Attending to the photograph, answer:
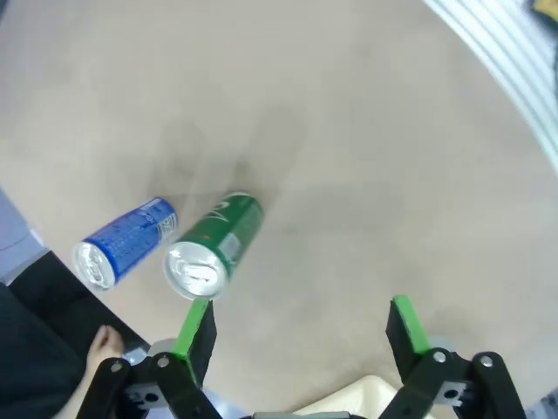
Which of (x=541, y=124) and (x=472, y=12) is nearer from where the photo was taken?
(x=472, y=12)

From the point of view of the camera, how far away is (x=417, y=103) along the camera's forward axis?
10.82 inches

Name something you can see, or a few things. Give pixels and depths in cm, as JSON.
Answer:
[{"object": "green can", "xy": [218, 240], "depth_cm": 23.4}, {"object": "blue can", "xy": [129, 236], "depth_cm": 27.9}]

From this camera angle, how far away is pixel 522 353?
1.143 feet

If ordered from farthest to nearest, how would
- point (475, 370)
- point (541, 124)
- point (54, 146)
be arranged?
point (54, 146), point (541, 124), point (475, 370)

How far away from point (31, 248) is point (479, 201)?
7.500ft

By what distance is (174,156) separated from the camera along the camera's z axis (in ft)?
1.115

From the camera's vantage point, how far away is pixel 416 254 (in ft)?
1.076

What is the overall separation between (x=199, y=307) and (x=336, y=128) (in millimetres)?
230

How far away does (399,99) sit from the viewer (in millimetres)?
277

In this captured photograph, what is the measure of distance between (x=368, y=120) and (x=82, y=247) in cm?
29.4

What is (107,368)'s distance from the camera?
0.085 m

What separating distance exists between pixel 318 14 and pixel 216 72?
11.9 centimetres

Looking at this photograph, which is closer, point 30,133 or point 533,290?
point 533,290

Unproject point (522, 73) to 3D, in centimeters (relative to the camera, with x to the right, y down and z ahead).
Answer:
(25.8, -14.9, 23.7)

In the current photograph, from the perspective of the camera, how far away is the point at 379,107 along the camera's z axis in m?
0.284

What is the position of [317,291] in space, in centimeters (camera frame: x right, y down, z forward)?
(4.7, 9.0, 36.6)

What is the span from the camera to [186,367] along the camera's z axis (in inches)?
3.79
